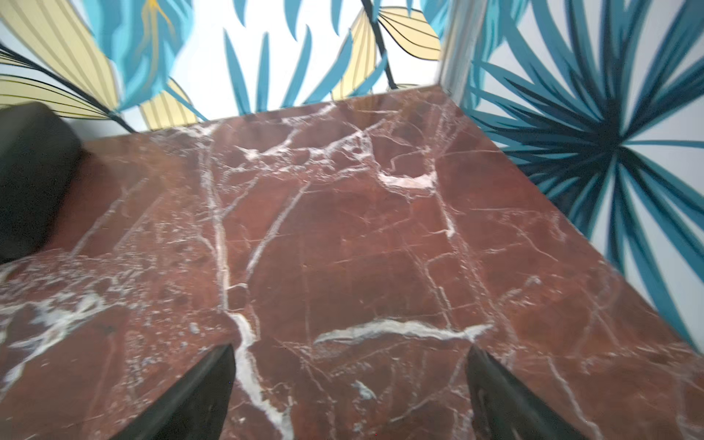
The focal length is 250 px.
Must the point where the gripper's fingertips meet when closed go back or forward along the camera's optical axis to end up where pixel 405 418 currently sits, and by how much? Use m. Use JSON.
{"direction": "forward", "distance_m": 0.057}

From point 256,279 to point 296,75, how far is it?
1.091ft

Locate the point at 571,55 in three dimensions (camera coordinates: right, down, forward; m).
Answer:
(0.245, -0.163, 0.268)

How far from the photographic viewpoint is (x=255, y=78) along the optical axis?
15.70 inches

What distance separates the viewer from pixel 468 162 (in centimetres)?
30.2

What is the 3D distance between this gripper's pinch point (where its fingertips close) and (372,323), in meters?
0.099

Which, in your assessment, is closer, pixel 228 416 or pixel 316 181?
pixel 228 416

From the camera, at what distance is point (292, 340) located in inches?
7.19

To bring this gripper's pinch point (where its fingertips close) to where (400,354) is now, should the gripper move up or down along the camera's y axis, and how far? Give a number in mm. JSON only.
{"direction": "down", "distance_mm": 40}

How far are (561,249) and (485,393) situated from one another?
8.15 inches

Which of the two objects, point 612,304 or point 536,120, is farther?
point 536,120

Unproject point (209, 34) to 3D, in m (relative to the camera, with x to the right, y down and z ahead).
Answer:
(-0.197, -0.242, 0.351)

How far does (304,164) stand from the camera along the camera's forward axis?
0.310m

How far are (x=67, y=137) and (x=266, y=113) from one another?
0.258 meters

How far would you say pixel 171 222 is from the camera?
0.259 m

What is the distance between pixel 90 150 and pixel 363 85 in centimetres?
42.6

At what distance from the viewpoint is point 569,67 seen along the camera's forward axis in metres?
0.273

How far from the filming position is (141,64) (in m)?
0.353

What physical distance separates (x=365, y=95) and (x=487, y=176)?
27.0 centimetres

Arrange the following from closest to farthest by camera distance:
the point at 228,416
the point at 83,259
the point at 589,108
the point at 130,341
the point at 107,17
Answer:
the point at 228,416 < the point at 130,341 < the point at 83,259 < the point at 589,108 < the point at 107,17

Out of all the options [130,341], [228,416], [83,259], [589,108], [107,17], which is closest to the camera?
[228,416]

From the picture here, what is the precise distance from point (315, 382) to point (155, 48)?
44.7 centimetres

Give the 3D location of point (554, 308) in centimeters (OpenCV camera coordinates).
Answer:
(16.1, 6.6, 19.1)

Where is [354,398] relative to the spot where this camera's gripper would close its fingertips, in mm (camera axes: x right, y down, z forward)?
(4, 59, 65)

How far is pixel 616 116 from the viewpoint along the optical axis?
0.239 meters

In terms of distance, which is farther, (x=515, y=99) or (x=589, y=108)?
(x=515, y=99)

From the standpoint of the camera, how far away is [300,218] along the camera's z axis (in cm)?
25.6
